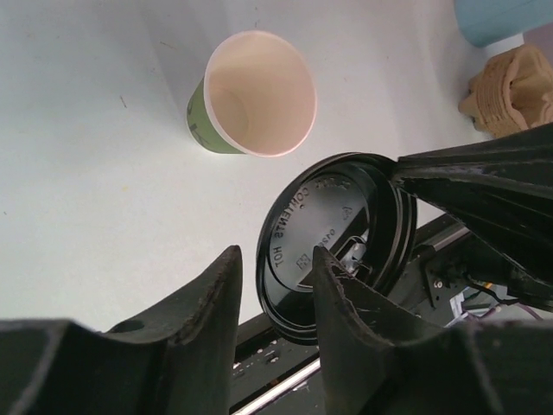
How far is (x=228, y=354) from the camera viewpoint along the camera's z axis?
103 mm

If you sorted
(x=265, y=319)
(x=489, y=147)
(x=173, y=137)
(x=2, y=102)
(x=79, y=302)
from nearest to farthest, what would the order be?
(x=489, y=147) → (x=2, y=102) → (x=79, y=302) → (x=173, y=137) → (x=265, y=319)

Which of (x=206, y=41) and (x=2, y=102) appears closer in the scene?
(x=2, y=102)

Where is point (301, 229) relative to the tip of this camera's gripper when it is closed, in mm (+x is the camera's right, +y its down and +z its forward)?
(11, -9, 12)

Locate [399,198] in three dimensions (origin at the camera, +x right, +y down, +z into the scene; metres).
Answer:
(0.058, -0.004, 0.175)

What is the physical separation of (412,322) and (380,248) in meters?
0.116

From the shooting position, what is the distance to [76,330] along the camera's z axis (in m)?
0.034

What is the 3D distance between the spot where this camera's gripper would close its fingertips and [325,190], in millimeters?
37

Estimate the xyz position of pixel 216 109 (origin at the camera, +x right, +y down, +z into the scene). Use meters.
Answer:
(-0.057, -0.094, 0.355)

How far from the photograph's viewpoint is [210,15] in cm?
35.5

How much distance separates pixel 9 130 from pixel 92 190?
0.072 m

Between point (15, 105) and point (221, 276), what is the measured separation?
27.5cm

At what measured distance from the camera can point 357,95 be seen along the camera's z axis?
1.445 ft

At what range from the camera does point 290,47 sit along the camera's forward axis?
0.890 ft

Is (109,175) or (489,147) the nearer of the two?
(489,147)

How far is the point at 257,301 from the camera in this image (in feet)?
1.281

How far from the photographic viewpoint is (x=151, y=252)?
0.337 meters

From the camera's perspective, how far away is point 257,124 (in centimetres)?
35.8

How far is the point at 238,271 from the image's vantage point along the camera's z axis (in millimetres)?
125

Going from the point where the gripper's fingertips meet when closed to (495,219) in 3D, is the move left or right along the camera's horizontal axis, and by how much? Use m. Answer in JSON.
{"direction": "right", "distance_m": 0.093}

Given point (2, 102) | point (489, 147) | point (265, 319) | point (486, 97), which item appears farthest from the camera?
point (486, 97)

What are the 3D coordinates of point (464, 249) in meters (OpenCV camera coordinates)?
(0.267, 0.060, 0.523)

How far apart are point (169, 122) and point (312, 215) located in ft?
0.740

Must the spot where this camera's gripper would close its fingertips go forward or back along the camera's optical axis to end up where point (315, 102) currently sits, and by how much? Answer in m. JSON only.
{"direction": "forward", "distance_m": 0.133}

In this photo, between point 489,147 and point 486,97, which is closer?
point 489,147

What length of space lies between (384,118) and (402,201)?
0.315 meters

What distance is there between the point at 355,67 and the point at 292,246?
1.128 ft
